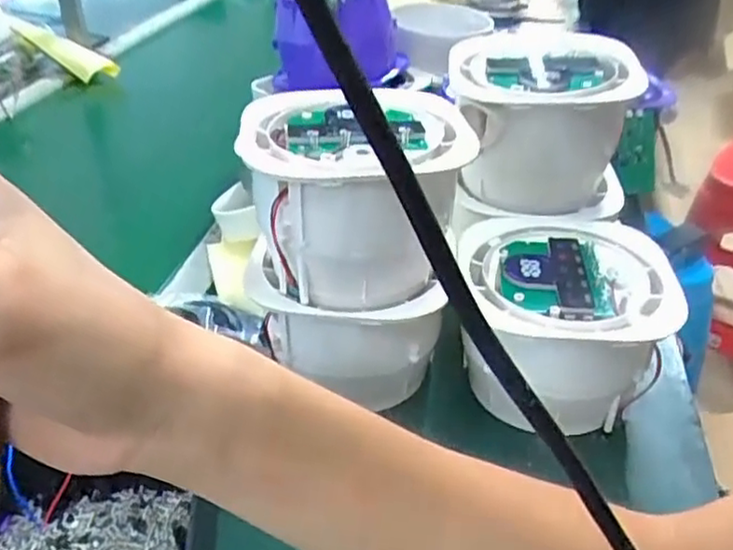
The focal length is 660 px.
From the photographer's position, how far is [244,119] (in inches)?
16.11

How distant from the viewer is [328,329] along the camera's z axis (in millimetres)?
408

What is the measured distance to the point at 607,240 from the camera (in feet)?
1.541

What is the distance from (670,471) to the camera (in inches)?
16.98

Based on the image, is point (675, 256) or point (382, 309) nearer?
point (382, 309)

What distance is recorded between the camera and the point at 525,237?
479 mm

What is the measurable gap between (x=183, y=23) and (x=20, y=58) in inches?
13.14

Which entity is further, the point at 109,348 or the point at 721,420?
the point at 721,420

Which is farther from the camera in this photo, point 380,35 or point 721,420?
point 721,420

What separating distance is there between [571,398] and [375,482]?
0.237m

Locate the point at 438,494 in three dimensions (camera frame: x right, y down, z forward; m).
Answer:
(0.025, 0.076, 0.227)

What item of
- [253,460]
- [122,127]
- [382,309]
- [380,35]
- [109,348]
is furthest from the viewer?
[122,127]

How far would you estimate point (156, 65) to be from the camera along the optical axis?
3.106ft

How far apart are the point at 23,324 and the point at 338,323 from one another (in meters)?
0.281

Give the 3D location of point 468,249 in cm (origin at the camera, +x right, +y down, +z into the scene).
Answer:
(7.3, -1.8, 47.5)

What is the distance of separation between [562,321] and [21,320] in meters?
0.322

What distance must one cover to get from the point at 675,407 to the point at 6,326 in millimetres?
450

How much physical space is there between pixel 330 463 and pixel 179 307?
0.351 meters

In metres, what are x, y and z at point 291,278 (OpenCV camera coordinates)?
(-0.046, 0.002, 0.407)

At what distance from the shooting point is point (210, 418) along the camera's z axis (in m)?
0.182

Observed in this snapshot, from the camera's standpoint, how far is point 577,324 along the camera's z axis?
15.31 inches

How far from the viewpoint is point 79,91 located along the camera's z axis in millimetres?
1004

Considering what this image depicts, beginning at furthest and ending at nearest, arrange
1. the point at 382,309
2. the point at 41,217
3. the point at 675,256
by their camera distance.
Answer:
the point at 675,256 → the point at 382,309 → the point at 41,217
